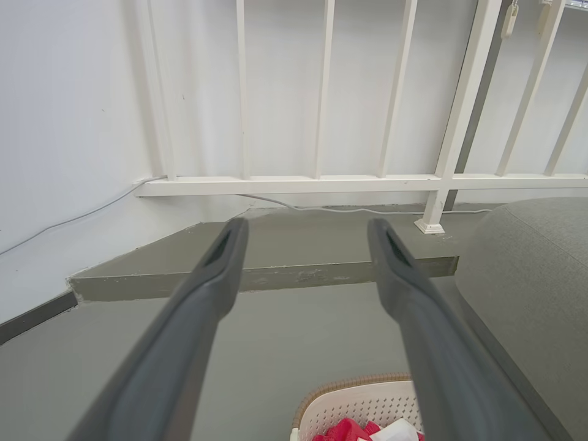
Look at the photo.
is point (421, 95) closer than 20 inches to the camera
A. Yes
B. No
B

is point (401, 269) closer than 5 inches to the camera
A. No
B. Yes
B

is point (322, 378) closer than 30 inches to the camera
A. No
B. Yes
B

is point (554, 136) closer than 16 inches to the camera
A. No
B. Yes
A

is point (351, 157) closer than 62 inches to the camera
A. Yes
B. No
A

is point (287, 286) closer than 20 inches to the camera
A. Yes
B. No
B

